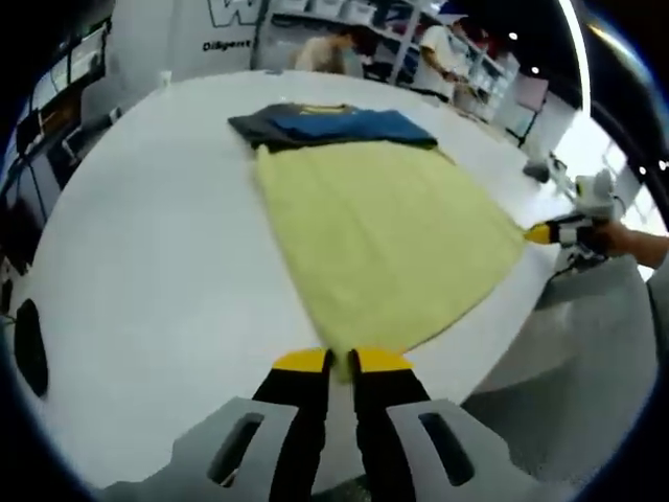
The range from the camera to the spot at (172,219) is 157mm.
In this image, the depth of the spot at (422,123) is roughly 525mm.
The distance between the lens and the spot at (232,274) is 143mm.
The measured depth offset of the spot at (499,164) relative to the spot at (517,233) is 262mm.
